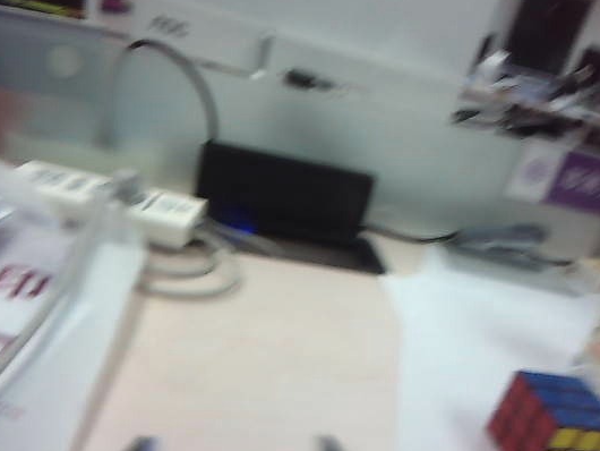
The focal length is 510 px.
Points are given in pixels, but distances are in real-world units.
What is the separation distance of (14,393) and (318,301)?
11.43 inches

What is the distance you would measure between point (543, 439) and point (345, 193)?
1.295 ft

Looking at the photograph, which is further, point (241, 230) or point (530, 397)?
point (241, 230)

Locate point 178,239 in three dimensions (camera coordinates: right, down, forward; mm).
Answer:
(-123, 14, 517)

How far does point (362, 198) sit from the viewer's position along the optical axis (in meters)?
0.684

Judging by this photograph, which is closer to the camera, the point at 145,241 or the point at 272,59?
the point at 145,241

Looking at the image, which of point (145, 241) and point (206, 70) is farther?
point (206, 70)

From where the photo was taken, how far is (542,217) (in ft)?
2.519

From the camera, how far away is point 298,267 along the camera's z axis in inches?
22.57

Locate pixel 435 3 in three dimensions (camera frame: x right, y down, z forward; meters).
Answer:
(0.197, -0.323, 0.770)

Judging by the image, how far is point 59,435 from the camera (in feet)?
0.922

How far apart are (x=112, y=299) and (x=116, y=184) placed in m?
0.163

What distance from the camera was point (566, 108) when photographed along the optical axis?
13.823 feet

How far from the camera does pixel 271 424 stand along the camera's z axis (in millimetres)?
347

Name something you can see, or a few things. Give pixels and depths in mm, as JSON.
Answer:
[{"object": "cube", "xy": [554, 431], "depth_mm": 336}]

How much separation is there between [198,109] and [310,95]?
0.143 m

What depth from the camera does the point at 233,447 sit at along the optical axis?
0.322 metres

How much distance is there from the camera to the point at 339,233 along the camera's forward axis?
697 millimetres
